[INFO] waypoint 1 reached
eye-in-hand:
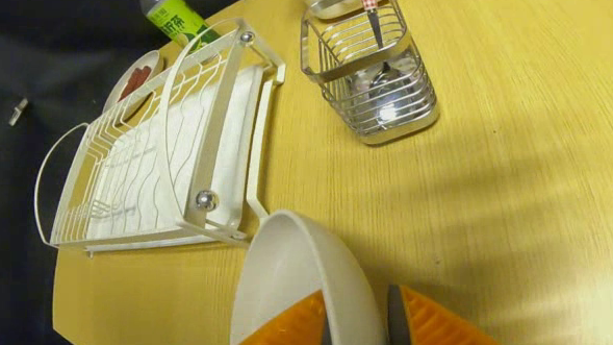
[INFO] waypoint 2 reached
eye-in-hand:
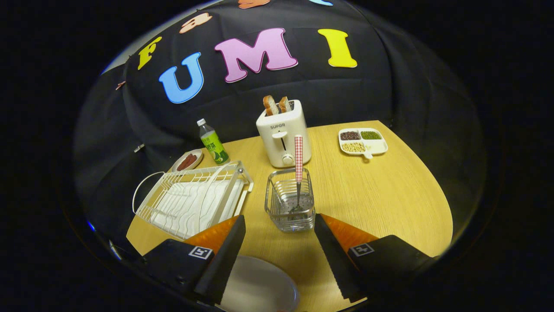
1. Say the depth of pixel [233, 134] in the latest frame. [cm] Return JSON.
{"estimate_cm": 72}
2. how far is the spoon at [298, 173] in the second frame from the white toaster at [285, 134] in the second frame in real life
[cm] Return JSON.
{"estimate_cm": 13}
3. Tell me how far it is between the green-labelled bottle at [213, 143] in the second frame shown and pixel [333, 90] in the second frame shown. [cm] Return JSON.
{"estimate_cm": 59}
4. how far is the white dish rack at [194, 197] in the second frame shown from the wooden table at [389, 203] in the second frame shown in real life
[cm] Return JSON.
{"estimate_cm": 51}
